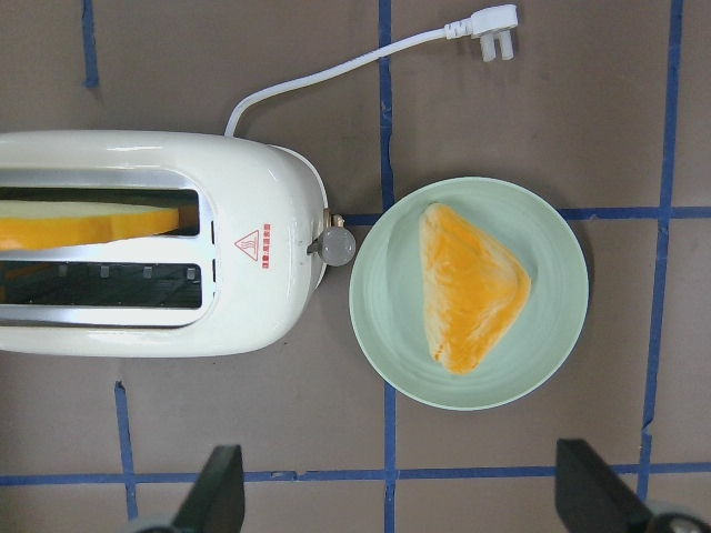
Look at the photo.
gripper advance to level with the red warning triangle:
13.4 centimeters
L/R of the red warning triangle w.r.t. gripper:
Left
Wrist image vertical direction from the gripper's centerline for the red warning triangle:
Up
